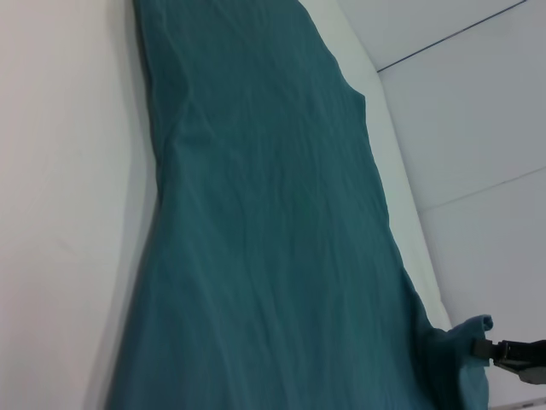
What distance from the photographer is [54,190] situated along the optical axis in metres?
0.211

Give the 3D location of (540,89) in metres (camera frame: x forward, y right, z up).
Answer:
(1.001, 0.520, 0.228)

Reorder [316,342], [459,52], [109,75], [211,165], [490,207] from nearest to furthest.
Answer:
[109,75] < [211,165] < [316,342] < [490,207] < [459,52]

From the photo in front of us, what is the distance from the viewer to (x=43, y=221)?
20.0cm

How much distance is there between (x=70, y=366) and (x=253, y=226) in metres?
0.180

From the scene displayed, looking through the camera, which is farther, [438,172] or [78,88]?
[438,172]

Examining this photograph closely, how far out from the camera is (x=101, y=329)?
0.208m

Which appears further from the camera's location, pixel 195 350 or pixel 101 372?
pixel 195 350

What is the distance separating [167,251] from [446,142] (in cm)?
93.6

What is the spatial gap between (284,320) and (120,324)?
0.147 metres

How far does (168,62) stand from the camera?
11.56 inches

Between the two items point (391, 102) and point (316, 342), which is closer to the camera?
point (316, 342)

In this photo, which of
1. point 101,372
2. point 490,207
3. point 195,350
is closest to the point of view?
point 101,372

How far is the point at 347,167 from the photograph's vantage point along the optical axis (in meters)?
0.649

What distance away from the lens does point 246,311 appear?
0.303 m

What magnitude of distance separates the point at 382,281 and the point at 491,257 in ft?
1.404

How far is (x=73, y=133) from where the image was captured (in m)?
0.233

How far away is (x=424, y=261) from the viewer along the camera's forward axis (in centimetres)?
91.1

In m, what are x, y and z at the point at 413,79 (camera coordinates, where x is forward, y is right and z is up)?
(1.168, 0.326, 0.289)

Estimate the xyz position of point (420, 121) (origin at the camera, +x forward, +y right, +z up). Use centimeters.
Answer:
(112.2, 32.8, 18.7)

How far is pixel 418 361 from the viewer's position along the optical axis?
0.617 meters

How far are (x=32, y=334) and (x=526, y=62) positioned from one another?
108.8cm

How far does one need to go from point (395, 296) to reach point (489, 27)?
75.5 cm
